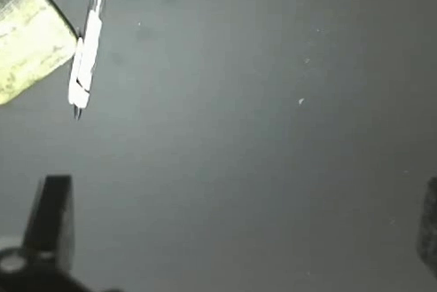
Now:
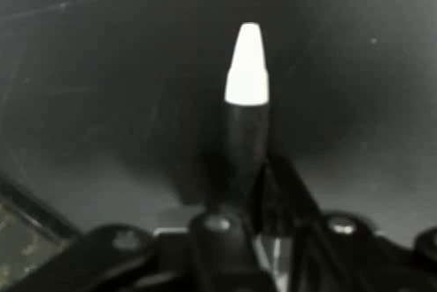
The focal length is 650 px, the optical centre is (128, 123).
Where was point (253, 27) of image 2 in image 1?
out of view
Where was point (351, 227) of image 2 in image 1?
on the gripper
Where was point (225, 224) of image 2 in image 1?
on the gripper
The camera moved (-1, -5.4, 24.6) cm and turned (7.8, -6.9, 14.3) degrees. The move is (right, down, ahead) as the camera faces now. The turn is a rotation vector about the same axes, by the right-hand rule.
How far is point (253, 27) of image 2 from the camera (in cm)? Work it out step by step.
In image 1: out of view, so can't triangulate
Depth ≈ 16.1 cm
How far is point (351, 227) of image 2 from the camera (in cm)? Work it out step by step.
In image 1: it moves with the camera, so can't triangulate
Depth ≈ 12.7 cm
